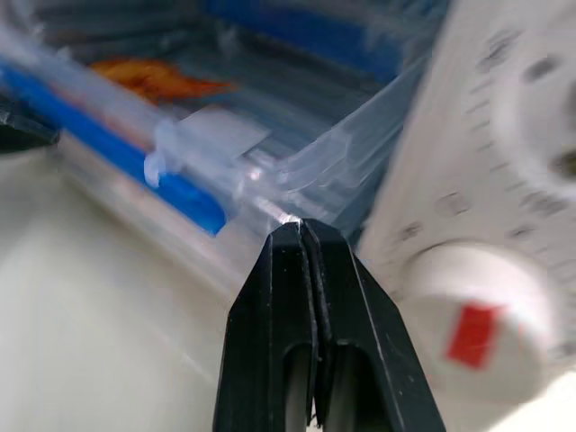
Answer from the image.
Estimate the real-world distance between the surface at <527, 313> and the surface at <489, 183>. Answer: 3.2 cm.
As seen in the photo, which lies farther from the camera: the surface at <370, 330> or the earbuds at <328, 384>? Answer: I can't spot any earbuds.
